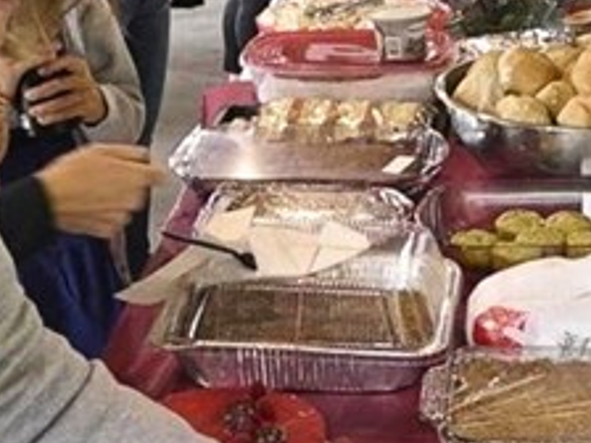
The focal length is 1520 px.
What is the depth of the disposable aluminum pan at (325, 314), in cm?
128.6
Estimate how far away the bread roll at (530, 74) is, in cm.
174.2
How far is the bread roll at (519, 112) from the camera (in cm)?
167.1
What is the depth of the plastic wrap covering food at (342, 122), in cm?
177.7
